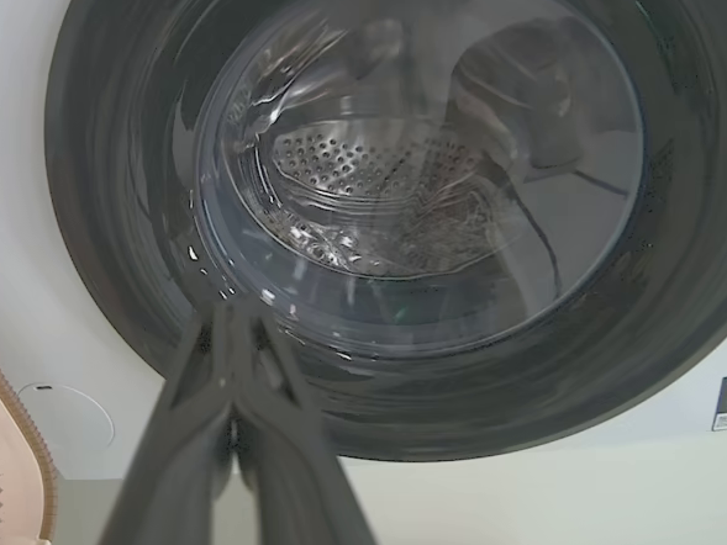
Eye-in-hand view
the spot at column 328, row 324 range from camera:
50.9 cm
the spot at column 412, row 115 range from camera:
43.4 cm
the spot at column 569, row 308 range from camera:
48.1 cm
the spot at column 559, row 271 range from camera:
48.0 cm
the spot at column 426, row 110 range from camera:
43.1 cm
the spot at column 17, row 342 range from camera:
53.1 cm
